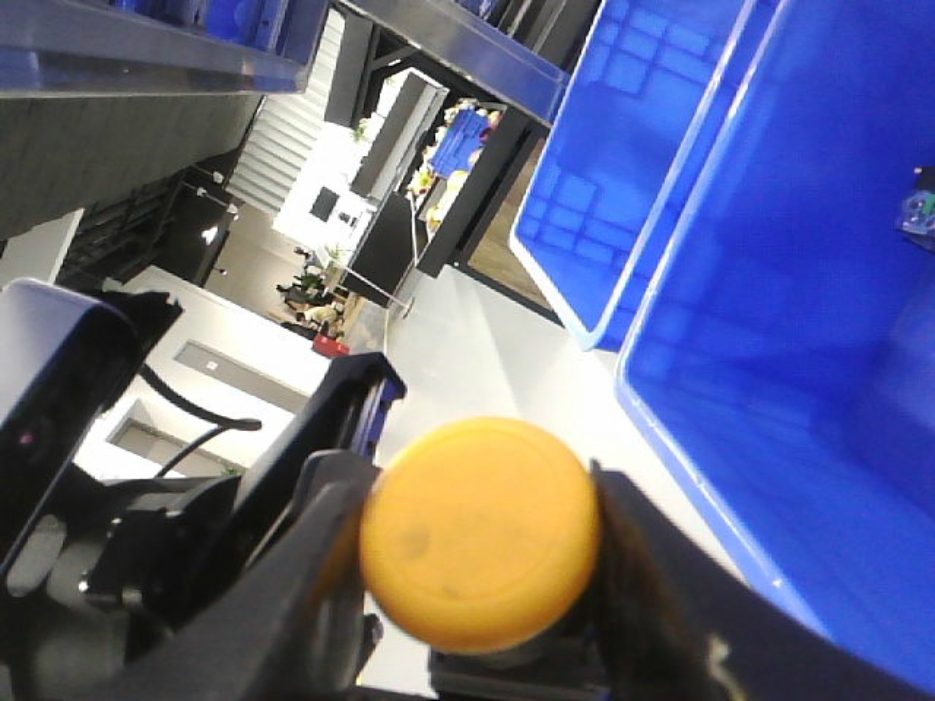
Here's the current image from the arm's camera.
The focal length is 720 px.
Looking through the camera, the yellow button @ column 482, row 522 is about 97 mm away.
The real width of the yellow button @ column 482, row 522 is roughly 33 mm.
